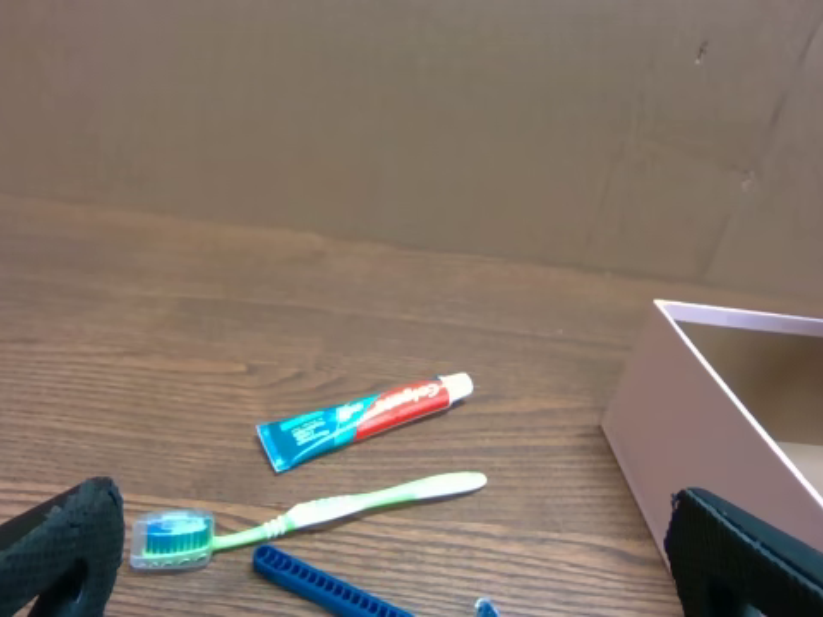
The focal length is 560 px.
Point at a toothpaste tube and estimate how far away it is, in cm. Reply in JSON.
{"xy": [319, 431], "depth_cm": 33.2}
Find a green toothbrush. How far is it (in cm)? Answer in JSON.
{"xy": [175, 540], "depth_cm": 24.8}
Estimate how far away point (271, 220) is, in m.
0.603
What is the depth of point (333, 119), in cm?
55.1
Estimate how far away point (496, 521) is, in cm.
30.7
